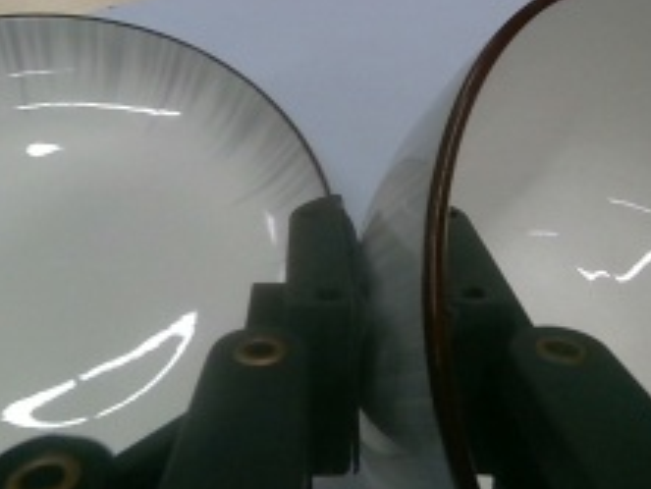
Order the spot at 475,30 and the spot at 169,352 by distance to the camera: which is closest?
the spot at 169,352
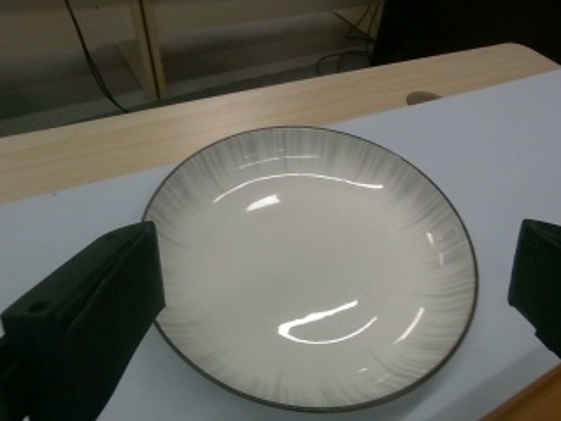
Order the spot at 444,256 and the spot at 155,397 by distance to the camera: which is closest?
the spot at 155,397
